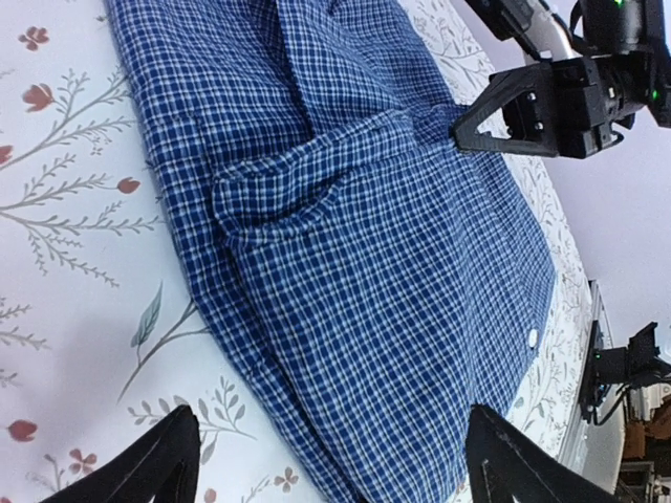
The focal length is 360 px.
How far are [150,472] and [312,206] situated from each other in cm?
11.7

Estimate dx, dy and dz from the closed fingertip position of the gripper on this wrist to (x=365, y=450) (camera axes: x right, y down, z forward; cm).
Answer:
(1.4, 3.6, 4.4)

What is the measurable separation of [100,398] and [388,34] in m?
0.319

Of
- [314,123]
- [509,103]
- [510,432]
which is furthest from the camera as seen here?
[509,103]

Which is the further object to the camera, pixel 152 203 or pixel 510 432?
pixel 152 203

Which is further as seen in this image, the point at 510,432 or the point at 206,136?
the point at 206,136

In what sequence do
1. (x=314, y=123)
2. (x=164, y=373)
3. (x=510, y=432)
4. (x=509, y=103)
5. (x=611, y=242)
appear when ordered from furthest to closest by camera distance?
(x=611, y=242) > (x=509, y=103) > (x=314, y=123) > (x=164, y=373) > (x=510, y=432)

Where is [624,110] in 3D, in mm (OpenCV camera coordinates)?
(229, -107, 201)

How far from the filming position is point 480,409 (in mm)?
87

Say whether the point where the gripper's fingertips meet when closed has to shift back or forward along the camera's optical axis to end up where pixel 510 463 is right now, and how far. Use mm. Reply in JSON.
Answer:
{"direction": "back", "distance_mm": 28}

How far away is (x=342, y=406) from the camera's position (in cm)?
13.9

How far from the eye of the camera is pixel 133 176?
0.139 m

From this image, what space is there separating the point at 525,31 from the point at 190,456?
29.7cm

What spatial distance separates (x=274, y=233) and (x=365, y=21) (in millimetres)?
218

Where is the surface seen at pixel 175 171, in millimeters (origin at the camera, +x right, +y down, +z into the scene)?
(-67, -32, 140)

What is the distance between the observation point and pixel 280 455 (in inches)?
5.81

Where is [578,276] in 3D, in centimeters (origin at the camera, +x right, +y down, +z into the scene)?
(42.4, 5.1, 51.6)

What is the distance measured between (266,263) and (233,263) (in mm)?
18

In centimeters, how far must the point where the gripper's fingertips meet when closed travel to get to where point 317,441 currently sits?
6.4

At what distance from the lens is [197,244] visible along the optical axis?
141 millimetres

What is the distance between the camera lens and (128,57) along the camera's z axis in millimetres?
140

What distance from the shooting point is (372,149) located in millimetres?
173

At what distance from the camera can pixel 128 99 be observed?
14.3cm

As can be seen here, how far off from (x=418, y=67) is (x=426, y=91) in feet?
0.080

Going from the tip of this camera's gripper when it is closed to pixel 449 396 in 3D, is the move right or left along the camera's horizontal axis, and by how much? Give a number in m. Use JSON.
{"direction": "right", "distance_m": 0.058}

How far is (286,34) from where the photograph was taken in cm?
17.0

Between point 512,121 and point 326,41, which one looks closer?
point 326,41
